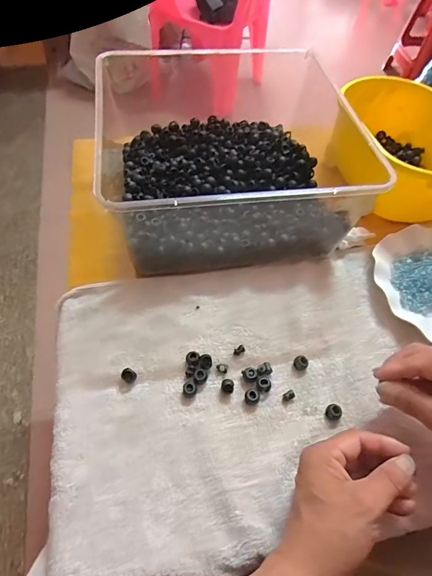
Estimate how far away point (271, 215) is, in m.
0.430
